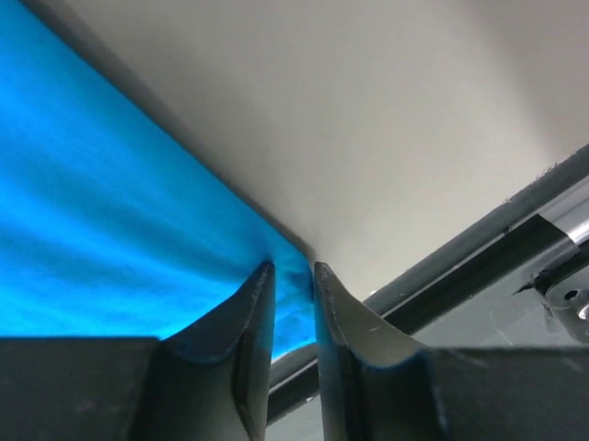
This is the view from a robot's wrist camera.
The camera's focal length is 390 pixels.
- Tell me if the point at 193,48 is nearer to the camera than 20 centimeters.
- Yes.
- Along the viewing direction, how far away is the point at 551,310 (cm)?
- Approx. 19.2 centimeters.
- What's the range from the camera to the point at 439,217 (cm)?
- Approx. 14.8 centimeters.
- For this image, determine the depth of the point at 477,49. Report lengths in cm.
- Approx. 11.1 centimeters.
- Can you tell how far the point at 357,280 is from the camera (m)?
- Approx. 0.163 meters.
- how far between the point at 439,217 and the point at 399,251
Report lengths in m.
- Approx. 0.021 meters.
